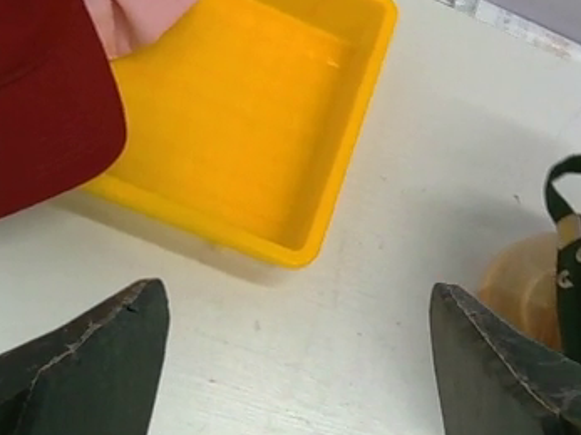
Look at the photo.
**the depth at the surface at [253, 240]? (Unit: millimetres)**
447 mm

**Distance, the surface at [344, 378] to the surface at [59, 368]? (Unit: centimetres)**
42.0 cm

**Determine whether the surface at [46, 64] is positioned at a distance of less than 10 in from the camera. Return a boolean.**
false

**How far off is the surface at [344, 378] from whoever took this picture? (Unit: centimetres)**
49.5 cm

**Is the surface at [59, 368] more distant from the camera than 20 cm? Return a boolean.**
false

